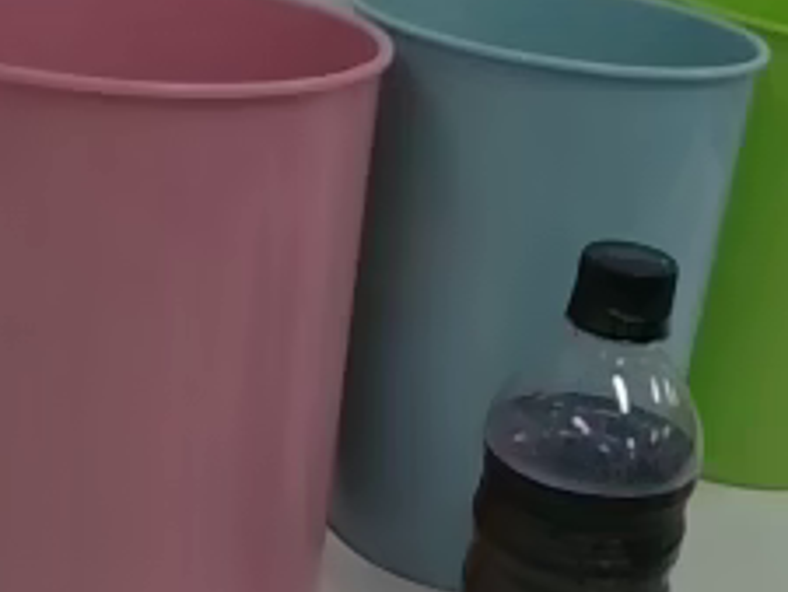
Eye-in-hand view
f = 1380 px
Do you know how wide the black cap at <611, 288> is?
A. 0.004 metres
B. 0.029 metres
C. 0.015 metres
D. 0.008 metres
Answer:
B
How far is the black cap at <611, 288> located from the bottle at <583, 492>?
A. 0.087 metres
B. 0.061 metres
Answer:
B
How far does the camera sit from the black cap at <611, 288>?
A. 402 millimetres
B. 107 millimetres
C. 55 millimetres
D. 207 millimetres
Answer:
A
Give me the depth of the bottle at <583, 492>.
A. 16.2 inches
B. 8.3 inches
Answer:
A
